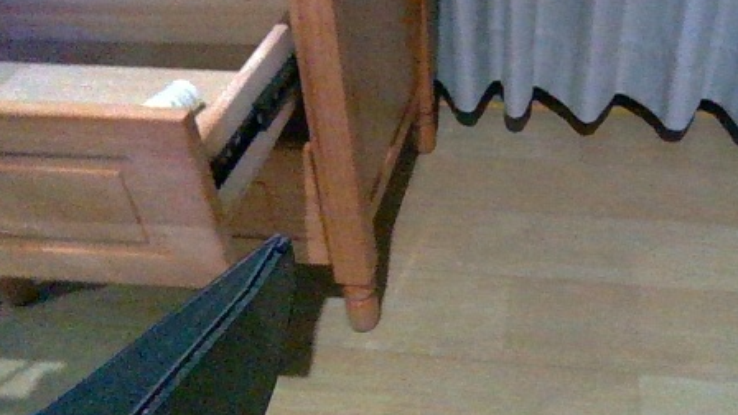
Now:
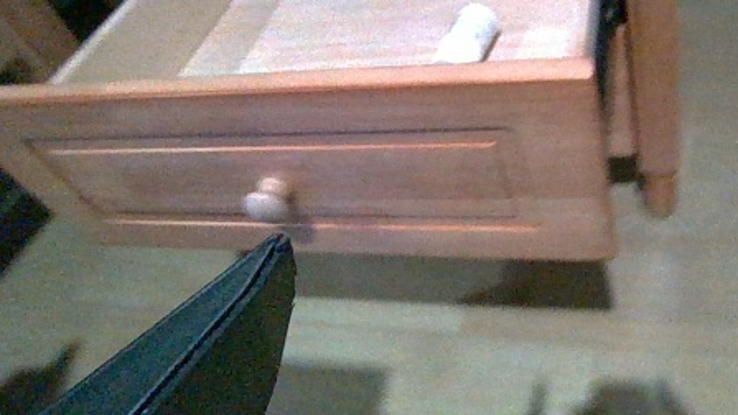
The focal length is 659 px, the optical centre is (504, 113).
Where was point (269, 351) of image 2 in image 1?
on the gripper
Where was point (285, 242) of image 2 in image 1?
on the gripper
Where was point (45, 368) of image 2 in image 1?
out of view
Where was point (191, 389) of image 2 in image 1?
on the gripper
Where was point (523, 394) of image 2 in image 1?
out of view
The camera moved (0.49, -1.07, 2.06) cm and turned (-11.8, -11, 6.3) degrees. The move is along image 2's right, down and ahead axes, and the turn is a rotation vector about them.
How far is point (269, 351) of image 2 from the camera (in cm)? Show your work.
In image 1: it moves with the camera, so can't triangulate
Depth by eye ≈ 9.1 cm
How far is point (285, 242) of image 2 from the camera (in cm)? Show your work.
In image 1: it moves with the camera, so can't triangulate
Depth by eye ≈ 9.9 cm
